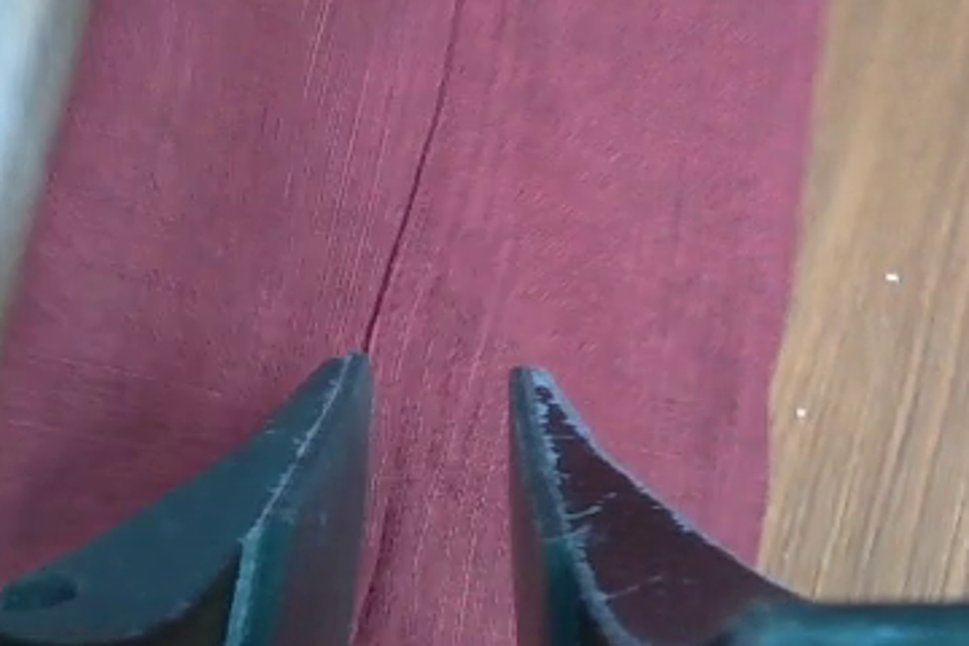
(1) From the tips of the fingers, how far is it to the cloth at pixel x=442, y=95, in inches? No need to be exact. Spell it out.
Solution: Three inches
